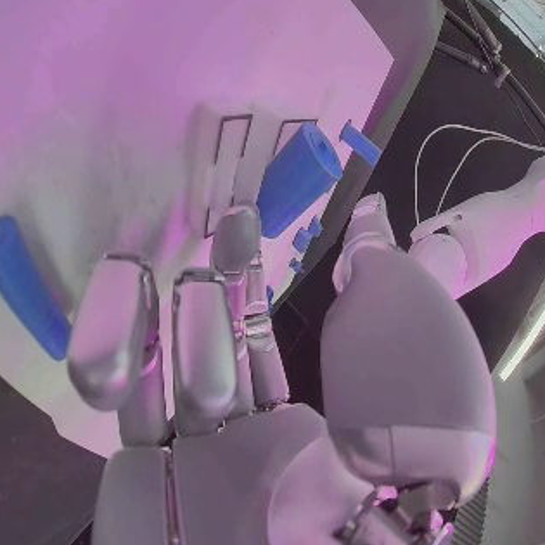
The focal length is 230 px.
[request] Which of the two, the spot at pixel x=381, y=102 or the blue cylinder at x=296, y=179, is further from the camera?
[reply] spot at pixel x=381, y=102
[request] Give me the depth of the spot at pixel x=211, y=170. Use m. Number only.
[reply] 0.102
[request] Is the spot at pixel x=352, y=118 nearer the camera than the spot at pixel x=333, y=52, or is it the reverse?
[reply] spot at pixel x=333, y=52
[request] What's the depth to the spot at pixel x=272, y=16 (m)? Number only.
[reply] 0.082
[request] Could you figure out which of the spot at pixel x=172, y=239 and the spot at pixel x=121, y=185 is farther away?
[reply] spot at pixel x=172, y=239
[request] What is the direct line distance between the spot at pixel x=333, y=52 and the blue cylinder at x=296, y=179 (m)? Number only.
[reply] 0.089
